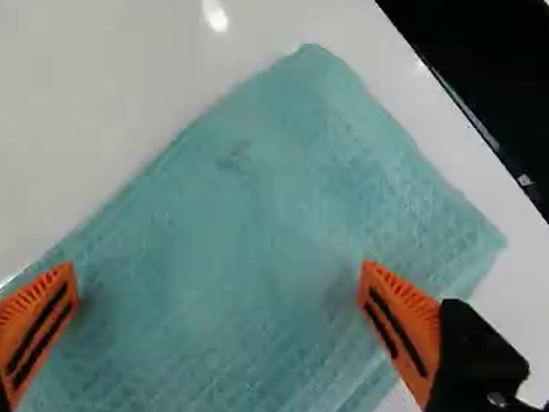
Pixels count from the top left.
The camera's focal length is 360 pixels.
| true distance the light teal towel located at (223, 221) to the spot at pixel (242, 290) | 37 mm |
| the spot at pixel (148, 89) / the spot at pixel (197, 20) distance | 56 mm |
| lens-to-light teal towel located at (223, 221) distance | 192 mm |
